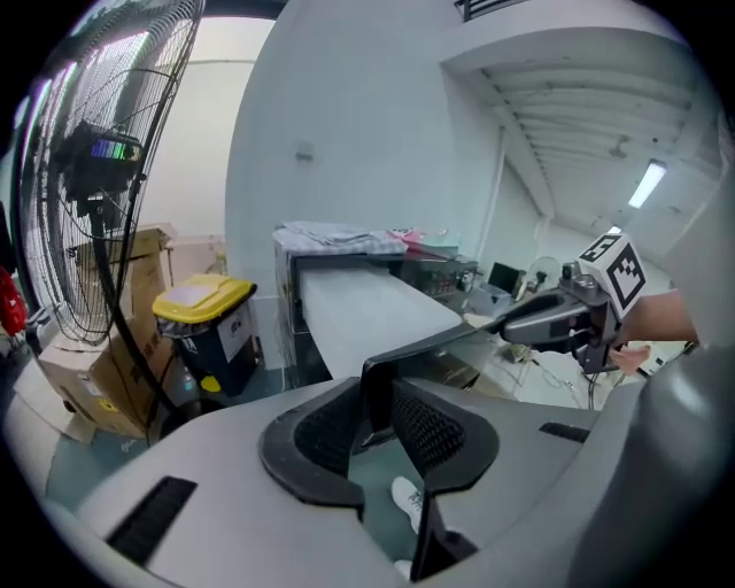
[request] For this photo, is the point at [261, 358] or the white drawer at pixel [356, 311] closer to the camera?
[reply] The white drawer at pixel [356, 311]
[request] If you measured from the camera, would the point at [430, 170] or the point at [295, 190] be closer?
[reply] The point at [295, 190]
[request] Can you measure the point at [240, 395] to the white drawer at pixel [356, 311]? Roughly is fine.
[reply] 104 centimeters
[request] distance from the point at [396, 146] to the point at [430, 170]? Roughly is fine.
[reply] 34 centimeters
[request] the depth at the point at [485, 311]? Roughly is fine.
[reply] 147 centimeters
